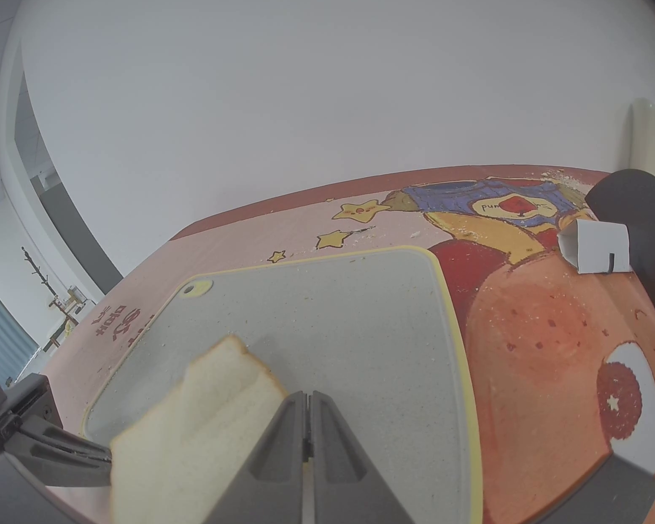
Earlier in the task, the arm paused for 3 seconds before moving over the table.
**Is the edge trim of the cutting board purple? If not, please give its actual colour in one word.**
Yellow

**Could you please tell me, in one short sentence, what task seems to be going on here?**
A robot seems to be handling a slice of bread on a cutting board.

**Is the cutting board at (362,323) more remote from the camera than the spot at pixel (500,393)? Answer yes or no.**
Yes.

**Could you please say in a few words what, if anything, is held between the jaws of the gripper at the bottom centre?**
Nothing visible between the jaws

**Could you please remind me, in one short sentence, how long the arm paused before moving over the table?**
The arm paused for 3 seconds.

**What is the true 3D distance from the cutting board at (362,323) to the spot at pixel (486,217)?**
Approx. 0.165 meters.

**Can you tell me which is farther away, the spot at pixel (286,90) or the spot at pixel (361,225)?**
The spot at pixel (286,90).

**Work out how much farther the spot at pixel (486,217) lies from the camera than the spot at pixel (125,410) does.**
Approx. 0.089 meters.

